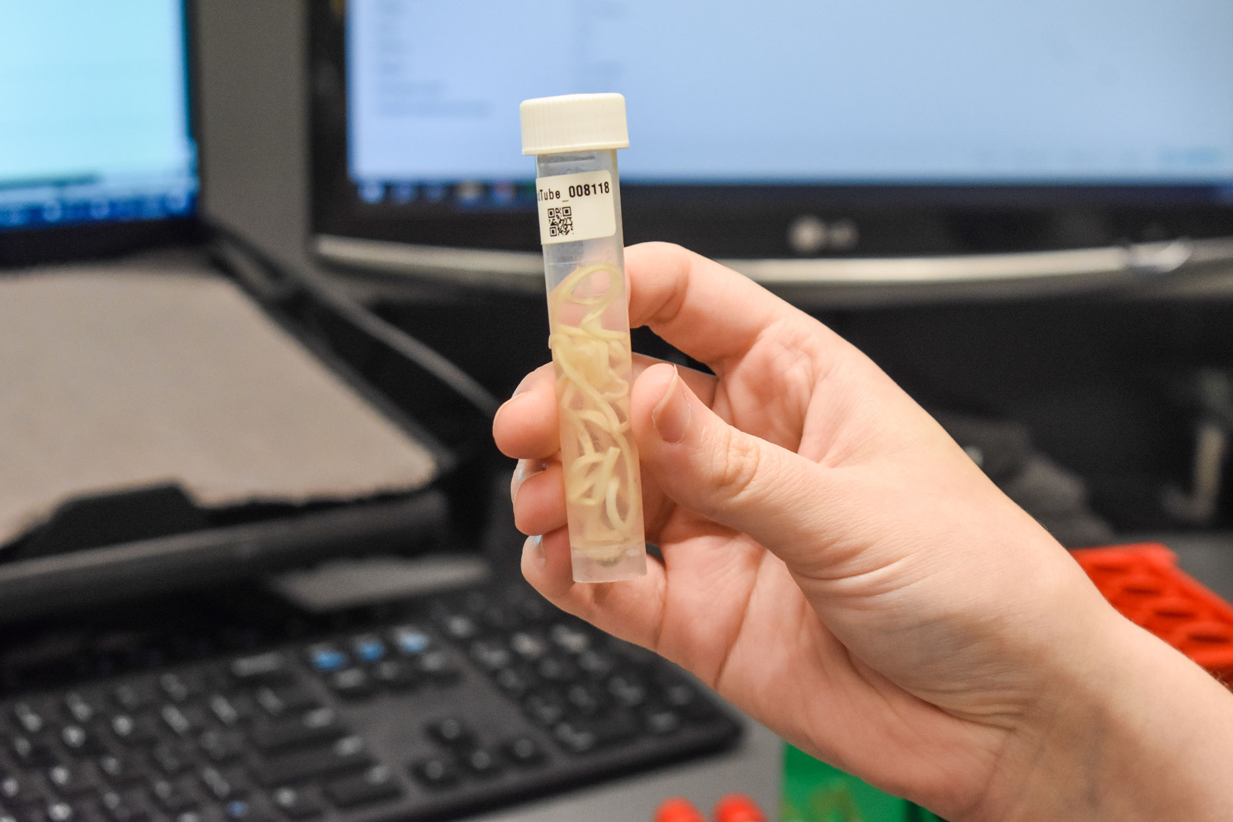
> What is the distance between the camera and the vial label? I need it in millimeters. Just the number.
270
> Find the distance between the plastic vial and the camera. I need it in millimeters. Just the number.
279
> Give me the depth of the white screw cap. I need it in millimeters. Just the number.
264
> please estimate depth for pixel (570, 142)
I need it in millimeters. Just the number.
264
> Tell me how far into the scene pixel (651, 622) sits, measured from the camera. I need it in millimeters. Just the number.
337
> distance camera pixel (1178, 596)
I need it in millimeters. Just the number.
332
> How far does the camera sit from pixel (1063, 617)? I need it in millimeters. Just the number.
298
